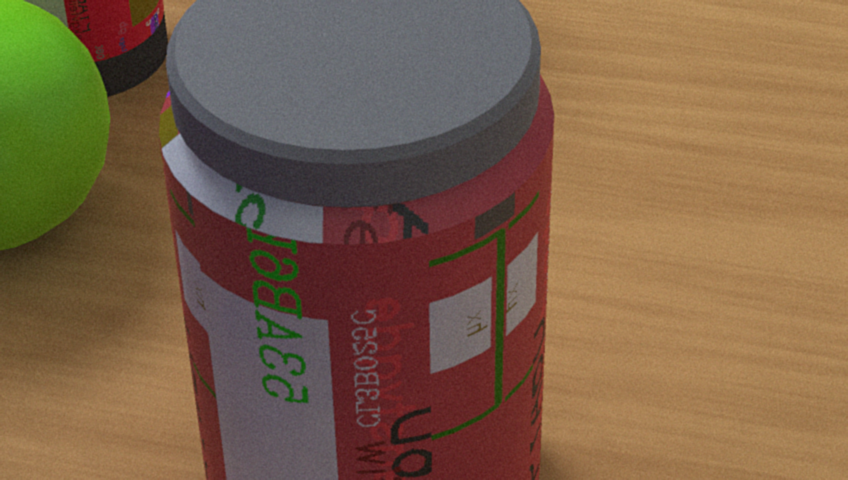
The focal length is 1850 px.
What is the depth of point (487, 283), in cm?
39.4
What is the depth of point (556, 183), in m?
0.575
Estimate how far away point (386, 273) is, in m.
0.379
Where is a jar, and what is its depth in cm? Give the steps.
Location: (361, 235)
Edge pixels: (173, 239), (548, 239)
Apparent size = 548 - 173 = 375 px
True size ≈ 8.3 cm
Distance = focal length × true size / apparent size = 1850 × 8.3 / 375 = 40.9 cm
